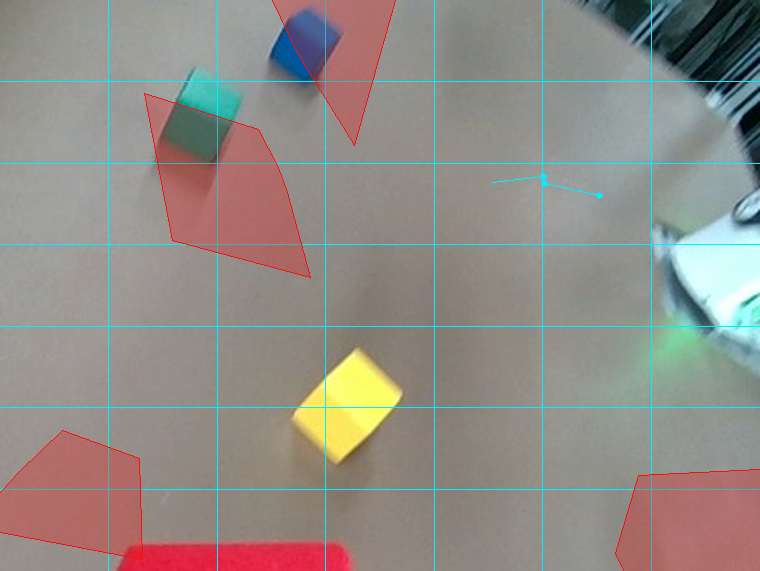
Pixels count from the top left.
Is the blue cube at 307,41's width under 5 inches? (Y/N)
Y

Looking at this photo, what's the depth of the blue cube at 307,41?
about 31.9 inches

